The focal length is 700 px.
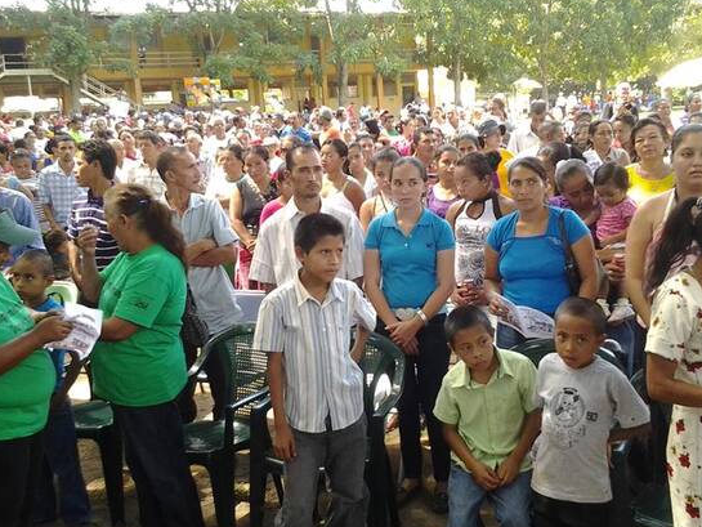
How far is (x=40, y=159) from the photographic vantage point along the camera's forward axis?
12.7 m

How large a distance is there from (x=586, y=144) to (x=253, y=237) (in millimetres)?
3852

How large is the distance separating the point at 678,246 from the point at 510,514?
119 cm

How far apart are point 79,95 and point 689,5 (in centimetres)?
2790

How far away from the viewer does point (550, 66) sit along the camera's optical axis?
26.2 m

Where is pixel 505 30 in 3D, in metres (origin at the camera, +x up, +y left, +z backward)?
(8.43, -5.59, -24.92)

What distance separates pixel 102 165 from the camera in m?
4.38

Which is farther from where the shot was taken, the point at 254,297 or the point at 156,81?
the point at 156,81

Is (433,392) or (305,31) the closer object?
(433,392)

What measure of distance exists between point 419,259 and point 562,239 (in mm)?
710

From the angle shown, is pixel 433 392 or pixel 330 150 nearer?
pixel 433 392

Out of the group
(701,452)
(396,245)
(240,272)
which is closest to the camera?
(701,452)

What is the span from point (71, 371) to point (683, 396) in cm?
264

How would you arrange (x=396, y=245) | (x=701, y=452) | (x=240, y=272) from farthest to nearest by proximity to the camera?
1. (x=240, y=272)
2. (x=396, y=245)
3. (x=701, y=452)

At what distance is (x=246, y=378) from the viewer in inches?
142

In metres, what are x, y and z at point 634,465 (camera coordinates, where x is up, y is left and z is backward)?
(-0.82, -1.15, -2.83)

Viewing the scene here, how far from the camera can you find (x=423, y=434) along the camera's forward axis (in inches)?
171

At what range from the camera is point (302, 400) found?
107 inches

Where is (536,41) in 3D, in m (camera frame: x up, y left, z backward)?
(8.02, -6.71, -24.91)

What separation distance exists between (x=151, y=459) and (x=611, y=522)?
1894 millimetres

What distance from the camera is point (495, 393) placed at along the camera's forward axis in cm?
277

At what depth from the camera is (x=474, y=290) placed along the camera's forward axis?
376cm

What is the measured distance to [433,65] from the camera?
1070 inches
